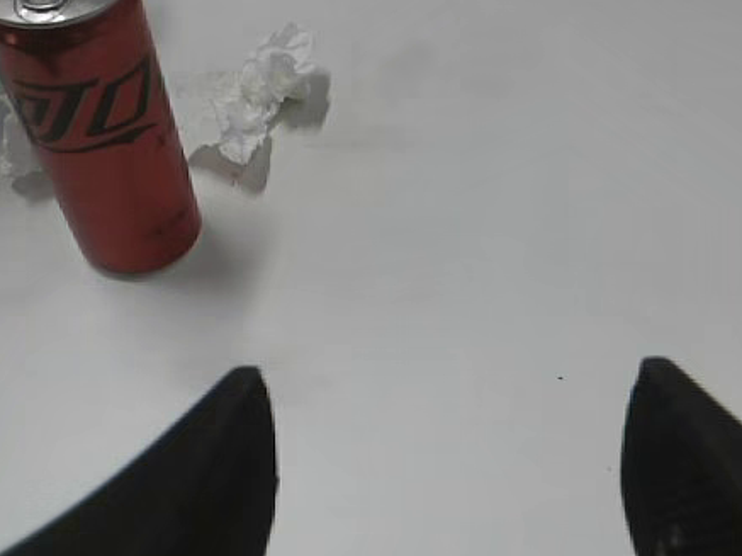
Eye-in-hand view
- how far forward along the tool axis is the red can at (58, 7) relative to the finger tips
Measure in millimeters. Digits only.
= 190
- Left or right: which way must the jaws travel to line up with the red can?
= left
- How far vertically does the red can sit from the gripper's forward line, in the gripper's own frame (millimeters)? Digits only. Count down as positive.
= -34
